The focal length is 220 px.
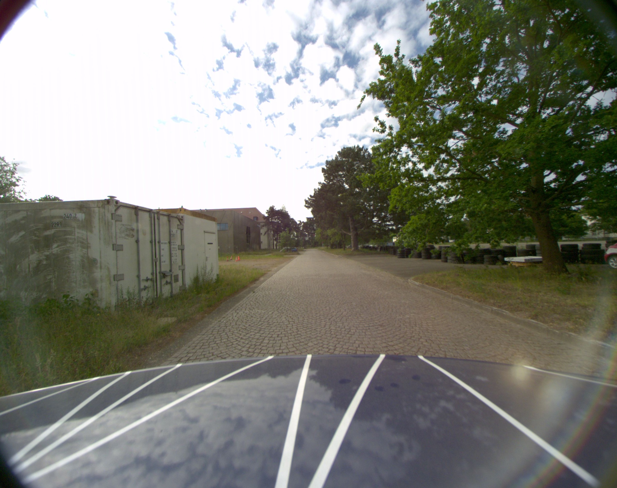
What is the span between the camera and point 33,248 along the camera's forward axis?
443 centimetres

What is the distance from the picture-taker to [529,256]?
494 inches

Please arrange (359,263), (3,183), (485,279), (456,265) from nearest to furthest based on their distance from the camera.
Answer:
1. (485,279)
2. (3,183)
3. (456,265)
4. (359,263)

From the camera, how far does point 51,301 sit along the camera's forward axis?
4.44 metres

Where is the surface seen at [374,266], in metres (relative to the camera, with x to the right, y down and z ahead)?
(4.63, 1.46, 15.51)

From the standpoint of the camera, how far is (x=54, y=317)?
3872 mm

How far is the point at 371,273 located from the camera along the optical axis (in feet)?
41.2

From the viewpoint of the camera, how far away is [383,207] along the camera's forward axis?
24.2m

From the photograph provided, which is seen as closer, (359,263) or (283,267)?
(283,267)

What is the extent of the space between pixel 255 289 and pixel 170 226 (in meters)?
3.70

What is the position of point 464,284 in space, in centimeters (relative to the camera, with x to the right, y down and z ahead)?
(515, 128, 723)

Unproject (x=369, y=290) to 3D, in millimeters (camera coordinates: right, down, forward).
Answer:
(2207, 1610, 8004)

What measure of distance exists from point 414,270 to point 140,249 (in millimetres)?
12552

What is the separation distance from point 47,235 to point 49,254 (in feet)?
1.30

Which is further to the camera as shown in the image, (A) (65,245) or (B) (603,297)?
(B) (603,297)

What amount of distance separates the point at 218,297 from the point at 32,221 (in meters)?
4.01

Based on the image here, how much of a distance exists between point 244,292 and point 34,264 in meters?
4.94

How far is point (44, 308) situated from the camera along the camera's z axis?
439 centimetres

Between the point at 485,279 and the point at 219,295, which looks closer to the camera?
the point at 219,295

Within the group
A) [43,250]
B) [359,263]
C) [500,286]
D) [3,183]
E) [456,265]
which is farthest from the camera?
[359,263]

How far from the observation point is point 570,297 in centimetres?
494

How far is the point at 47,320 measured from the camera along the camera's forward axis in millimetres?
3935

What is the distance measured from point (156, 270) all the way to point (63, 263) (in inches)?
65.5
